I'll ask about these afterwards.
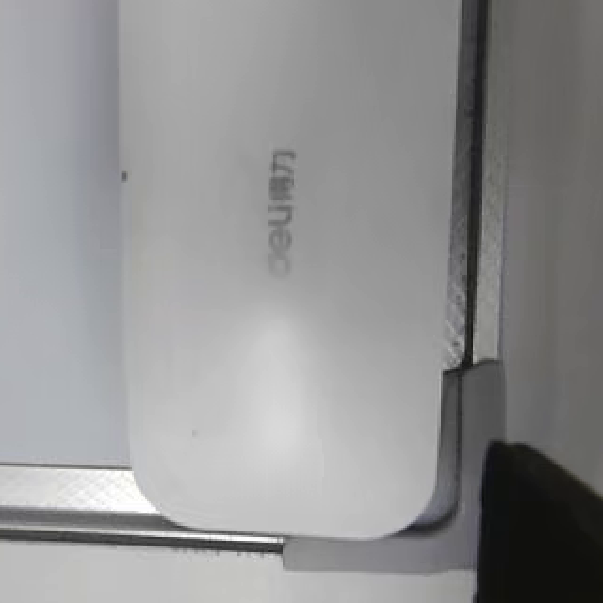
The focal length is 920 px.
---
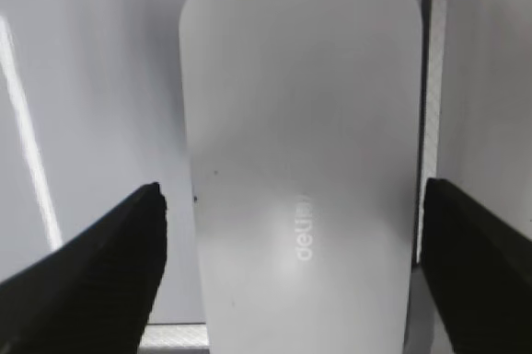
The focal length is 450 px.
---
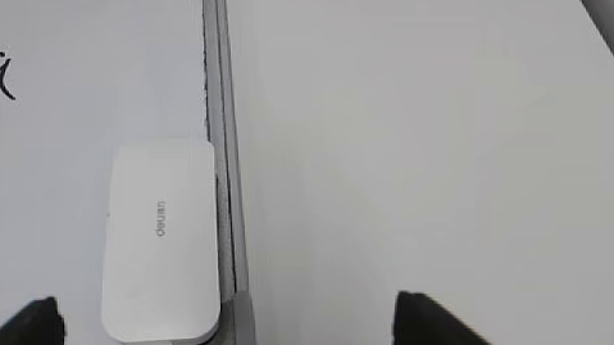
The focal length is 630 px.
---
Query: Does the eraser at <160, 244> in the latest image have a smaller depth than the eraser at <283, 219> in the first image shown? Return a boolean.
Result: False
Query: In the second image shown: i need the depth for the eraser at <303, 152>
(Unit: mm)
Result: 122
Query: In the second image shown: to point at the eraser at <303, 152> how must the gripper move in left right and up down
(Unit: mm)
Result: 3 right / 14 up
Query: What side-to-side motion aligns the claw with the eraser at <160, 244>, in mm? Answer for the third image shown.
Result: 31 left
